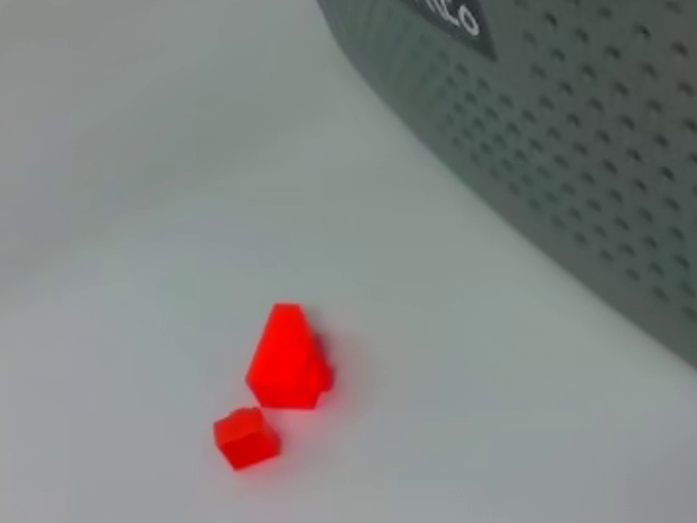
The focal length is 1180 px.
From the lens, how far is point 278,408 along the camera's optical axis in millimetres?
371

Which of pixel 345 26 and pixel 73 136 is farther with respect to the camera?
pixel 73 136

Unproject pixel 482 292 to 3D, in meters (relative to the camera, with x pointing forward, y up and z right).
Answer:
(0.373, -0.010, 0.042)

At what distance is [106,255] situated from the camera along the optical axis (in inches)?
17.66

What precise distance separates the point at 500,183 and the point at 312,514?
112 millimetres

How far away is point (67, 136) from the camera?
50.9cm

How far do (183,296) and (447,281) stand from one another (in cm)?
9.8

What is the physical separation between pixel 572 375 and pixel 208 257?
0.148 meters

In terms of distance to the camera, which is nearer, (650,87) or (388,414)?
(650,87)

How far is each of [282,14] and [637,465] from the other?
27.4cm

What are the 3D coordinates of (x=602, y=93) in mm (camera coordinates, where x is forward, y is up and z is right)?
(264, 37, 56)

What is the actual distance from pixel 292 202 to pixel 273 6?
12.6 cm

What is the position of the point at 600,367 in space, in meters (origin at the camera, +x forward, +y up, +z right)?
(0.341, -0.030, 0.072)

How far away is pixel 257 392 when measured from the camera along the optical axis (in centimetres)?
36.6

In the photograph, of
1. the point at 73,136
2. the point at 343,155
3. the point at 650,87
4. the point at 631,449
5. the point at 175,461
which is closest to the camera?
the point at 650,87

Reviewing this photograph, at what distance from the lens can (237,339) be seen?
0.397m

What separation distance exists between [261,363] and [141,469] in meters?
0.052

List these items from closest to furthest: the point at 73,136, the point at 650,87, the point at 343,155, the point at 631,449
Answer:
the point at 650,87, the point at 631,449, the point at 343,155, the point at 73,136

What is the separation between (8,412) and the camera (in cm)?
41.2

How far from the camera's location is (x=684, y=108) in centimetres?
24.0

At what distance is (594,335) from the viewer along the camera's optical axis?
348 millimetres

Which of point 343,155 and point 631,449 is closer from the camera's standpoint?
point 631,449

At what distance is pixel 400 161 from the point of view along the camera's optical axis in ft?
1.397
